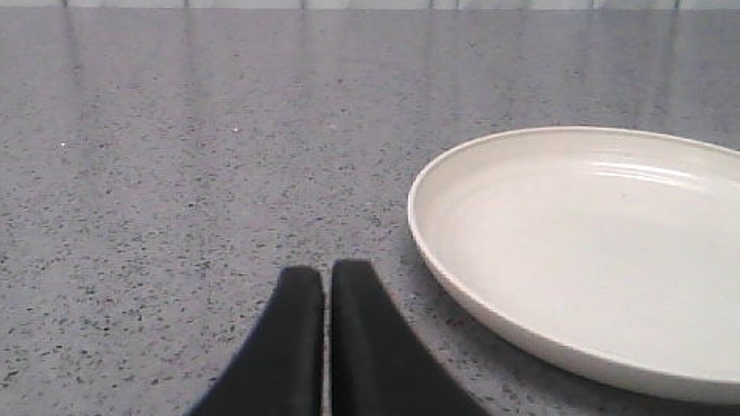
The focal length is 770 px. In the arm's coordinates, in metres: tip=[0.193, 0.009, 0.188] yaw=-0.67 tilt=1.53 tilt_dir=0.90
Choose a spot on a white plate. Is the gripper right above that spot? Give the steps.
White plate: pixel (658, 264)
Spot straight below the gripper: below the image
Error right in the image ≈ 0.146 m
Error up in the image ≈ 0.177 m
Image right, in the arm's axes = (cos(yaw), sin(yaw)) = (cos(-0.67), sin(-0.67)) = (0.784, -0.621)
Image up, in the arm's axes = (-sin(yaw), cos(yaw)) = (0.621, 0.784)
Move = error right * image right + error up * image up = 0.146 * (0.784, -0.621) + 0.177 * (0.621, 0.784) = (0.224, 0.048) m
Target = tip + move = (0.193, 0.009) + (0.224, 0.048) = (0.417, 0.057) m
Distance to move = sqrt(0.224^2 + 0.048^2) = 0.229 m
Lined up (within 0.02 m)? 0.229 >= 0.02, so no
